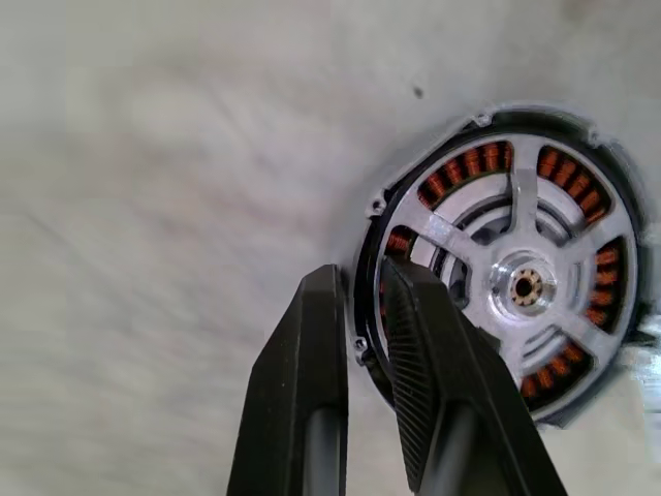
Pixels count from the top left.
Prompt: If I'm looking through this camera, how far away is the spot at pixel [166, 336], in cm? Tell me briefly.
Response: From the viewpoint of this photo, the spot at pixel [166, 336] is 13.3 centimetres away.

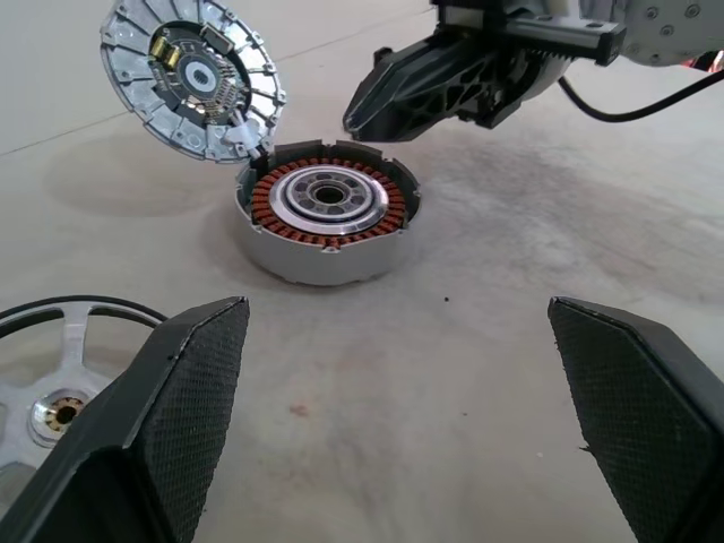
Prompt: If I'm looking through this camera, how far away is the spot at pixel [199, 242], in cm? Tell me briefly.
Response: From the viewpoint of this photo, the spot at pixel [199, 242] is 22.2 centimetres away.

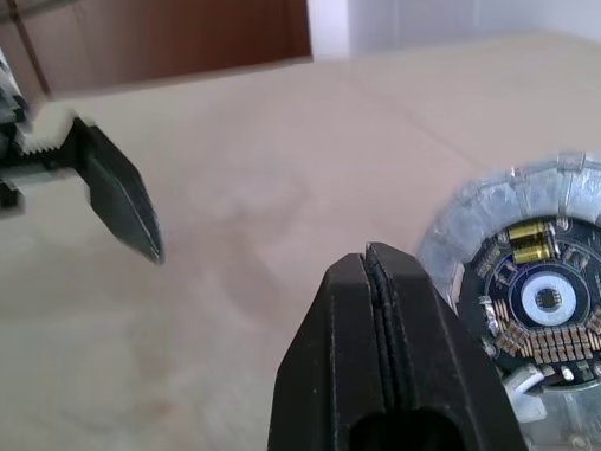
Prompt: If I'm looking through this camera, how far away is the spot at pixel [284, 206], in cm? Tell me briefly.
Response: From the viewpoint of this photo, the spot at pixel [284, 206] is 34.9 centimetres away.

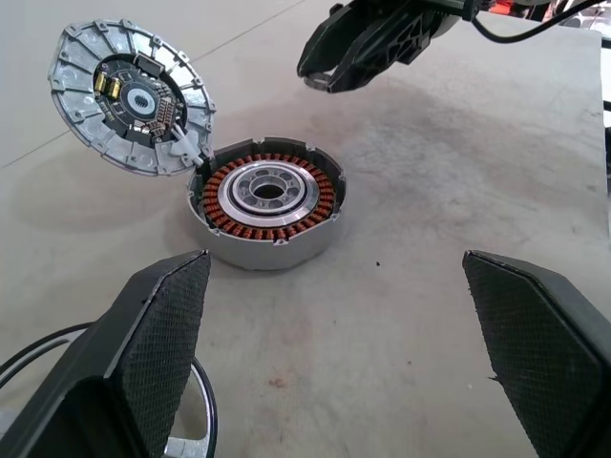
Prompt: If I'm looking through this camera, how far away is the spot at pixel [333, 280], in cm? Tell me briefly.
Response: From the viewpoint of this photo, the spot at pixel [333, 280] is 20.8 centimetres away.

